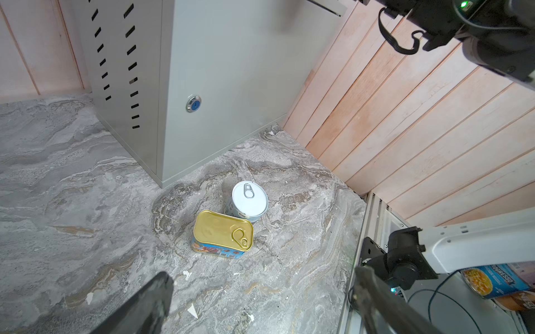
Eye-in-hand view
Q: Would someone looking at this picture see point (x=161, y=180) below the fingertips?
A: No.
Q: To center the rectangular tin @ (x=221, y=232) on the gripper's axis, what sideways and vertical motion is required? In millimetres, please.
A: Aligning the claw with the rectangular tin @ (x=221, y=232) in the gripper's own frame takes 64 mm to the left and 139 mm down.
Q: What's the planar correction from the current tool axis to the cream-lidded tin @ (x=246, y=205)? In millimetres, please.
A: To center the cream-lidded tin @ (x=246, y=205) on the tool axis, the gripper moves 26 mm to the left and 123 mm down.
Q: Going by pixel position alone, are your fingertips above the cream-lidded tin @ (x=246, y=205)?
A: No.
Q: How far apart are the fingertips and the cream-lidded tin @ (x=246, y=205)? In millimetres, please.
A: The fingertips are 260 mm from the cream-lidded tin @ (x=246, y=205).
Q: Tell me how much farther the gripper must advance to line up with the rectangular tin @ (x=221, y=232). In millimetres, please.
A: 179 mm more.
